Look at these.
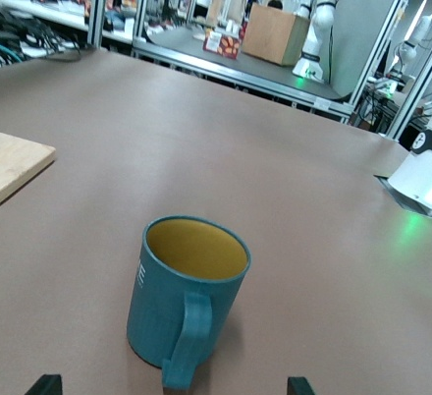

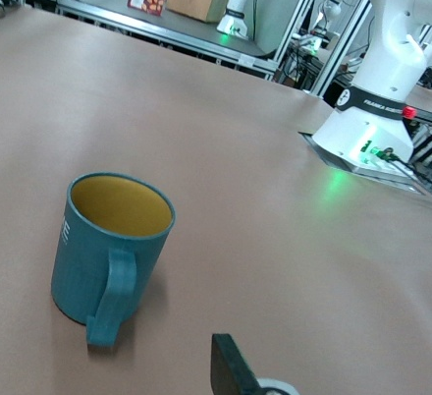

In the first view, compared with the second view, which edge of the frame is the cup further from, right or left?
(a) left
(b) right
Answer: a
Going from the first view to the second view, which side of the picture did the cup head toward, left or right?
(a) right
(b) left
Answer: b
